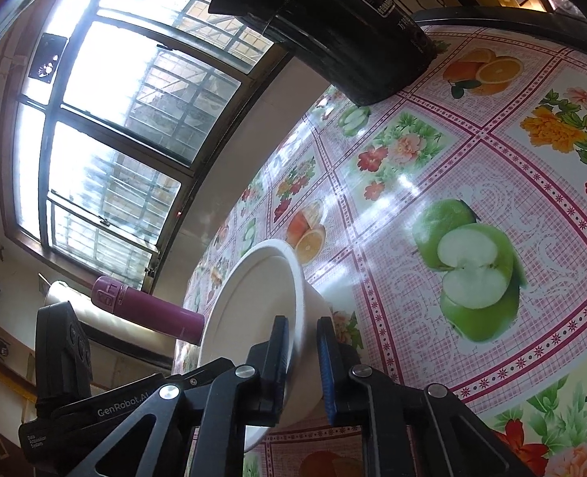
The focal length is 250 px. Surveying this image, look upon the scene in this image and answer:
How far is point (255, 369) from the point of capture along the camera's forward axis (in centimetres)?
7.4

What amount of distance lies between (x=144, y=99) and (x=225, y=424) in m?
1.565

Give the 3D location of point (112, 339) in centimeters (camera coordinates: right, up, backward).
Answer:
(-140.2, -73.7, -142.9)

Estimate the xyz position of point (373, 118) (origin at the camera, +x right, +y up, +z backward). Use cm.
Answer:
(8.7, 13.5, -24.5)

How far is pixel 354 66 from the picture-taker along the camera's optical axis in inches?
8.84

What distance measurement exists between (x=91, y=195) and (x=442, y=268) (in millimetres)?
1913

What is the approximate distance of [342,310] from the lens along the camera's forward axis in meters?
0.164

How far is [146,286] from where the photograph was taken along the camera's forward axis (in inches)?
70.08

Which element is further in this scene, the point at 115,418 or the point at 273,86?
the point at 273,86

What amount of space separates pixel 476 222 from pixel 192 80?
1429 millimetres

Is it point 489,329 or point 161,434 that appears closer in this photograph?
point 161,434

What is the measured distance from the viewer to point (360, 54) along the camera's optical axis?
0.684ft

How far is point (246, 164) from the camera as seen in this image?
3.702ft

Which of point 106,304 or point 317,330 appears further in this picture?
point 106,304

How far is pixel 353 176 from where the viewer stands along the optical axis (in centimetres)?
23.2

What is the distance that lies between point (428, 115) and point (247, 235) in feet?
1.073

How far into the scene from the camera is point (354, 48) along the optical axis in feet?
0.667

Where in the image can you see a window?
(111, 122)
